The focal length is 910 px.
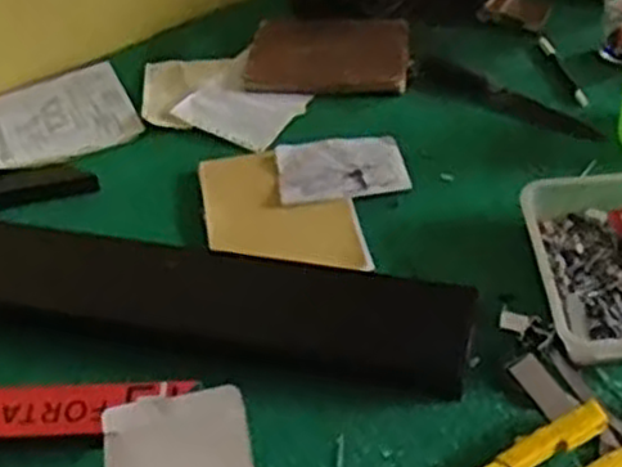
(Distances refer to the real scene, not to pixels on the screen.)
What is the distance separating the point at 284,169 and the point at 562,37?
0.433m

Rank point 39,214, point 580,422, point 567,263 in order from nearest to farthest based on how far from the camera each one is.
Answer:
1. point 580,422
2. point 567,263
3. point 39,214

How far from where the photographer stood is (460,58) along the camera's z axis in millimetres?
1200

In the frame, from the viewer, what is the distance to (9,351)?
91.9 cm

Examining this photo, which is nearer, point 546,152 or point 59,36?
point 546,152

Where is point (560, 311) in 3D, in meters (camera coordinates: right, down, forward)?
(0.234, 0.073, 0.840)

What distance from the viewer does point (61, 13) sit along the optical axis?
122.0cm

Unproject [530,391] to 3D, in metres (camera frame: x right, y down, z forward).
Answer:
(0.206, 0.148, 0.840)

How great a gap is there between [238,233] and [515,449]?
38.7 cm

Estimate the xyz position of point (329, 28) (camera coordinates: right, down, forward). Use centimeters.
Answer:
(2.5, -27.6, 123.5)

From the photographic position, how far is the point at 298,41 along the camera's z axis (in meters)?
1.226

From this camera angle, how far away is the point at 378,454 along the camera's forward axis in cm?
80.2

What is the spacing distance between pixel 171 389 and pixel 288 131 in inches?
17.14

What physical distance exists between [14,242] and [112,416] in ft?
1.061

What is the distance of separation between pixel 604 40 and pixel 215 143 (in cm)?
52.4

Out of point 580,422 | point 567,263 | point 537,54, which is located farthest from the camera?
point 537,54

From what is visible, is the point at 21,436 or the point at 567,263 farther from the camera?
the point at 567,263

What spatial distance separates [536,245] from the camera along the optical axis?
0.913 metres

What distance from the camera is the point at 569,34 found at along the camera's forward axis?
47.24 inches

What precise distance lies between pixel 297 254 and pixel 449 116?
302 millimetres

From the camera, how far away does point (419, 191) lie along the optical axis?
104.0 centimetres

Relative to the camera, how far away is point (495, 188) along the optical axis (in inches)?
40.53

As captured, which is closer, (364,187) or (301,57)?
(364,187)
